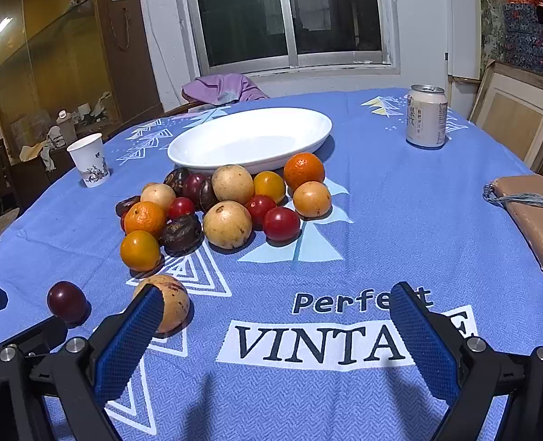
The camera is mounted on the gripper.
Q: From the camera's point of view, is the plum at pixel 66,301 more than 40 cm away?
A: no
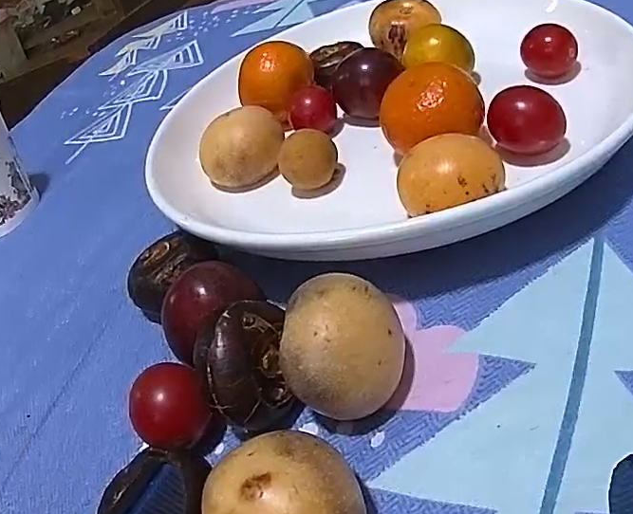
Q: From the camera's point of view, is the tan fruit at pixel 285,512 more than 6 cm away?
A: yes
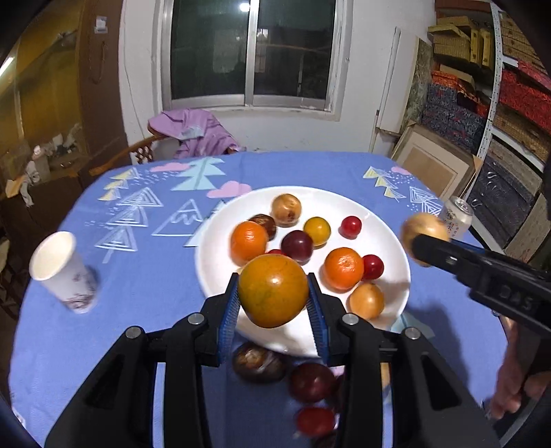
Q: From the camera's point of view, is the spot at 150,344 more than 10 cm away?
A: no
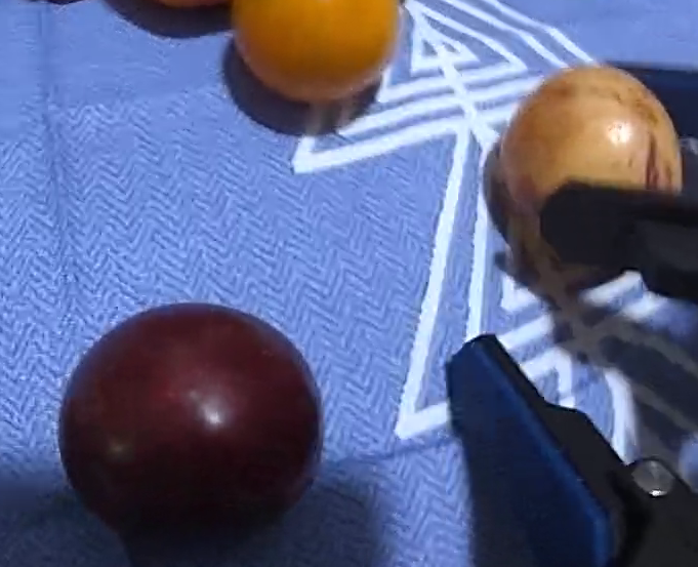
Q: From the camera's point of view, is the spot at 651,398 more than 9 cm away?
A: yes
